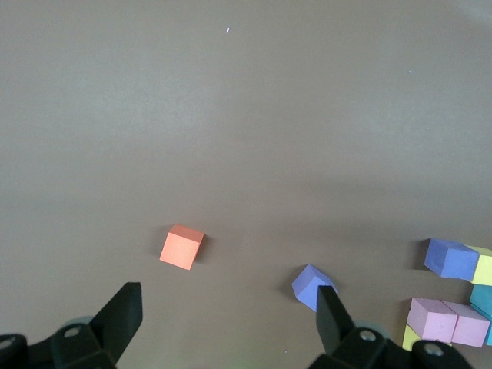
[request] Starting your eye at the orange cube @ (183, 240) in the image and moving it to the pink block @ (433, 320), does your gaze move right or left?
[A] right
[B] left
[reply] [A]
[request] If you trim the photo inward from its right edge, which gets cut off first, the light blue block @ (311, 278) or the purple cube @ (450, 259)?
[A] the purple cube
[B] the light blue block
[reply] [A]
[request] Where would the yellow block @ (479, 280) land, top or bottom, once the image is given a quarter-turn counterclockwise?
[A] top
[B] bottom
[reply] [A]
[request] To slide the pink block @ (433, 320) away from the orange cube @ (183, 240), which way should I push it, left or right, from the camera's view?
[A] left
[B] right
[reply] [B]
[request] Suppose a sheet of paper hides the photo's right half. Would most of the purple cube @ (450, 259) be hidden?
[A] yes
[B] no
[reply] [A]
